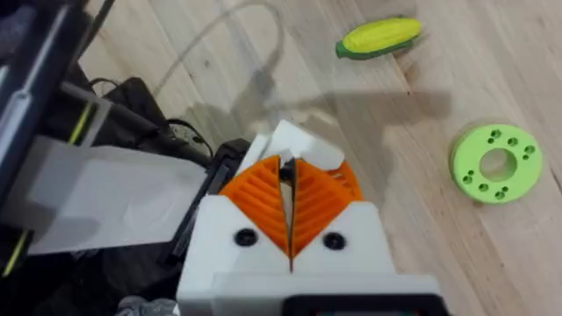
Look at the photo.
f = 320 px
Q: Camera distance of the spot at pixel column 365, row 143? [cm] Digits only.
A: 39.4
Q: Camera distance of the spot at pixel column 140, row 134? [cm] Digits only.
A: 23.4
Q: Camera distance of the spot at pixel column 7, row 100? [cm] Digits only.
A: 11.0
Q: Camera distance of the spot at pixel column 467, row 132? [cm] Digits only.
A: 36.5
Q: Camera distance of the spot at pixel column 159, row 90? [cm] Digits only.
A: 43.2
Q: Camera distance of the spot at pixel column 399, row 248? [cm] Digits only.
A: 40.5
